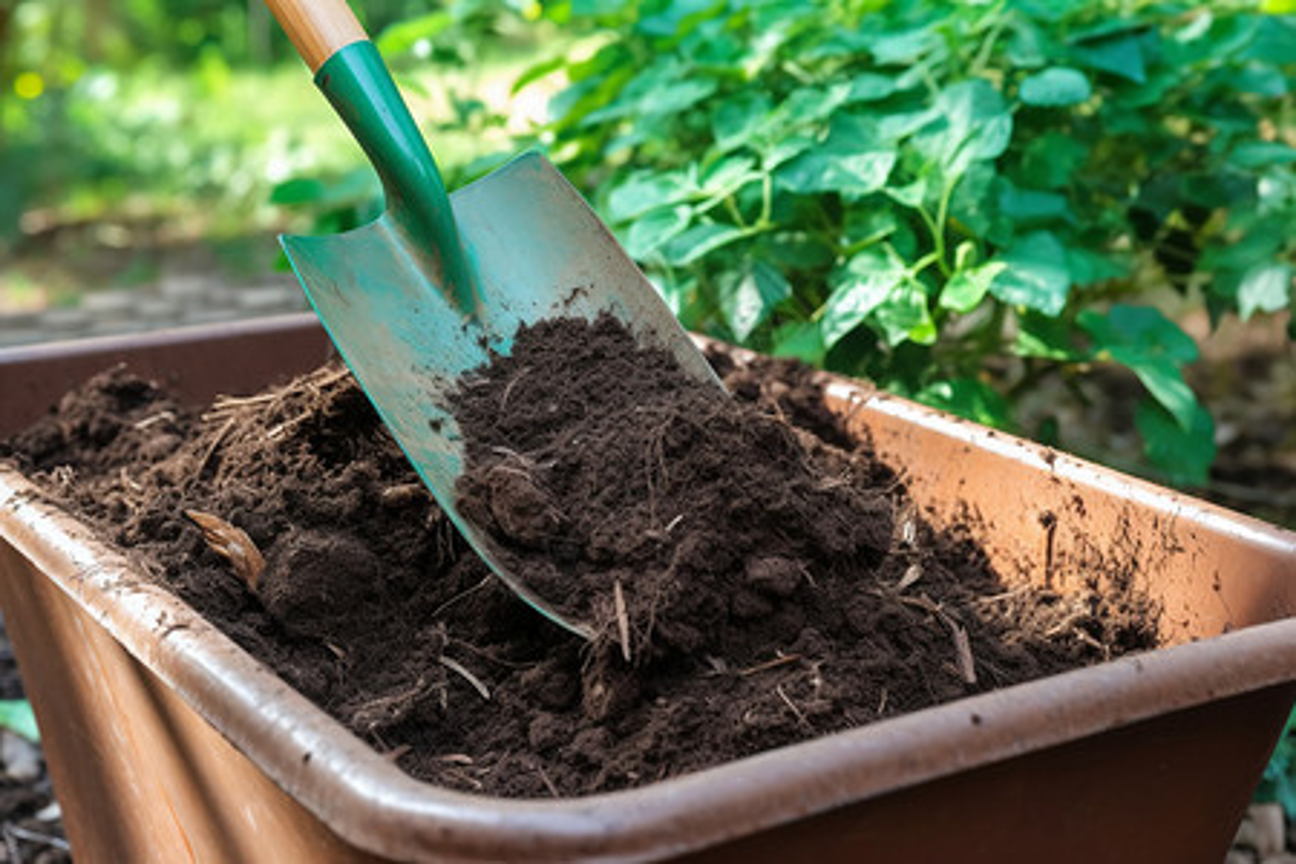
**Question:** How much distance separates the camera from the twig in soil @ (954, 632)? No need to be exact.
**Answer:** Its depth is about 38 inches.

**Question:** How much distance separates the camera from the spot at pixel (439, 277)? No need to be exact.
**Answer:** Its depth is about 45 inches.

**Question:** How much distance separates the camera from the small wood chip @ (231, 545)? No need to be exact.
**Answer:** Its depth is about 39 inches.

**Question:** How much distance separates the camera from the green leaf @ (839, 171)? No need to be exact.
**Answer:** Its depth is about 52 inches.

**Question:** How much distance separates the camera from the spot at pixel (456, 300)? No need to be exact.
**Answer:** Its depth is about 45 inches.

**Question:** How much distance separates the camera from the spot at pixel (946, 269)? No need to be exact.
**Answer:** Its depth is about 51 inches.

